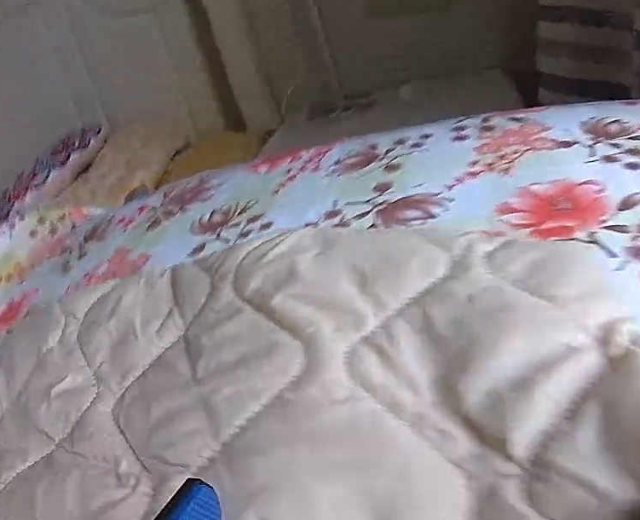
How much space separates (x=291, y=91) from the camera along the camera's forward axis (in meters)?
1.180

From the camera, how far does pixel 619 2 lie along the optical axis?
2.076 ft

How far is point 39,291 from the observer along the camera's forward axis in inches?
19.54

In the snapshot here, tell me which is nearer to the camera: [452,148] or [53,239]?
[452,148]

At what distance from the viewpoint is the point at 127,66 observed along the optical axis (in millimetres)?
1177

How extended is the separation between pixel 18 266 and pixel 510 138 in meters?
0.554

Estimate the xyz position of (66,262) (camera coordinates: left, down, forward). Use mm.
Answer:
(276, -6, 525)

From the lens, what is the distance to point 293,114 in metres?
1.185

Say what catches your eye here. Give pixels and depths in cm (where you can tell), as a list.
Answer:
- beige quilted coat (353, 413)
- striped curtain (625, 37)
- white headboard (38, 56): 118.8 cm

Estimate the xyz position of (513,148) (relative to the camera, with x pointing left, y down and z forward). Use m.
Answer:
(-0.150, -0.092, 0.396)

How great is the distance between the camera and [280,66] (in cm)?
115.4

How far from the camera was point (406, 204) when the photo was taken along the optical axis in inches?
14.56

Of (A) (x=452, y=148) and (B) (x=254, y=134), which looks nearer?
(A) (x=452, y=148)

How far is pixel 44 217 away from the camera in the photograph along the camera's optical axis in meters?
0.621

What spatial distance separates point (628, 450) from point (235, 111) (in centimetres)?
120.5

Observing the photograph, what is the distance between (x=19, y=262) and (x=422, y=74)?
89.4cm

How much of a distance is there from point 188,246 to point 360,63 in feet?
2.723

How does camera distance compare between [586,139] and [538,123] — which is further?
[538,123]
